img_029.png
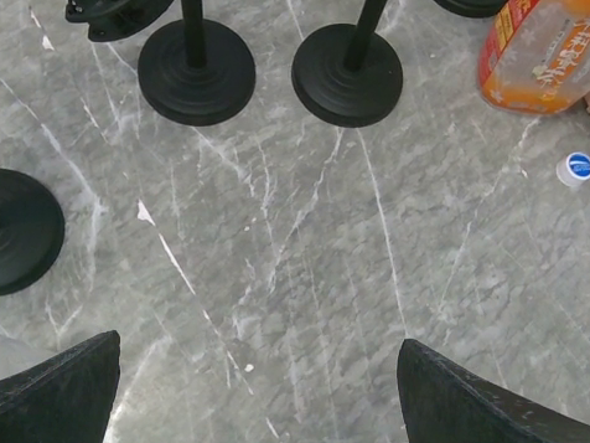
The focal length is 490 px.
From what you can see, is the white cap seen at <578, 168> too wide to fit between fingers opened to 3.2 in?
no
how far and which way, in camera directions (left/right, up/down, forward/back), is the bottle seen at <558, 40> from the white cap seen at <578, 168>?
2.2 in to the left, 3.6 in up, 2.5 in back
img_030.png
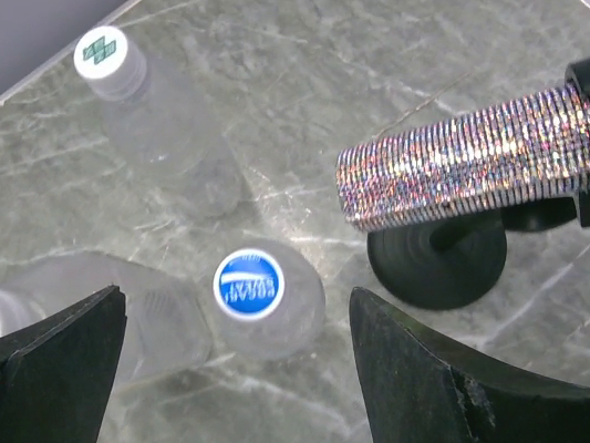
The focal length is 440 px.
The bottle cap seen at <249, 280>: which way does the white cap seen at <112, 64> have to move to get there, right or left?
right
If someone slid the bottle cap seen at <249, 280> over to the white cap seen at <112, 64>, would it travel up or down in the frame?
up
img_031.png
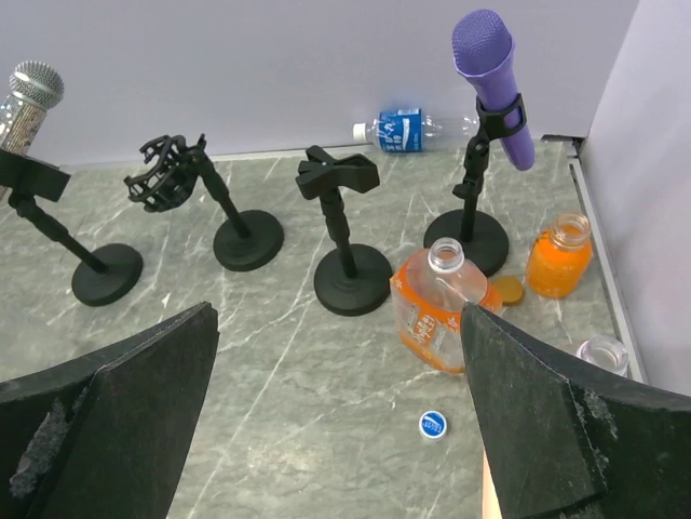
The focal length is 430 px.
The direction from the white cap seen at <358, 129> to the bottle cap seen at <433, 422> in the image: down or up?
down
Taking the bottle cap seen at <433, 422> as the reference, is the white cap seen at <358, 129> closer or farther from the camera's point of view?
farther
